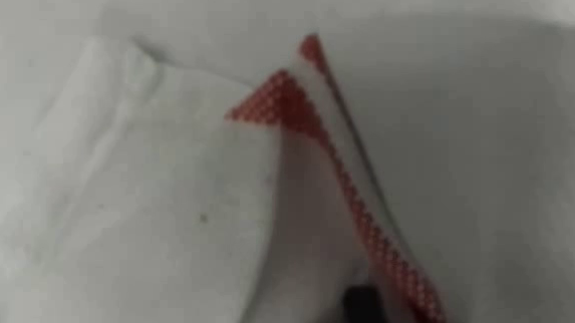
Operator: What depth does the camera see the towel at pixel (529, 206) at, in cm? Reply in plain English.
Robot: The estimated depth of the towel at pixel (529, 206) from the camera is 12.5 cm.
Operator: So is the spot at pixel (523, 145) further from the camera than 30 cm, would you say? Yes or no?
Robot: No
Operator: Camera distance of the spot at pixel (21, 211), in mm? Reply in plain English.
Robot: Along the camera's viewing axis, the spot at pixel (21, 211) is 168 mm out.
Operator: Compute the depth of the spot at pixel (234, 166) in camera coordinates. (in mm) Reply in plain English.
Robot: The spot at pixel (234, 166) sits 160 mm from the camera.
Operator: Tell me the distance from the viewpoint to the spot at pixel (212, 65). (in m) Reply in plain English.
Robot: In this image, the depth of the spot at pixel (212, 65) is roughly 0.166 m.
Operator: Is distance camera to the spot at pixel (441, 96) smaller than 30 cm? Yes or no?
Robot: Yes
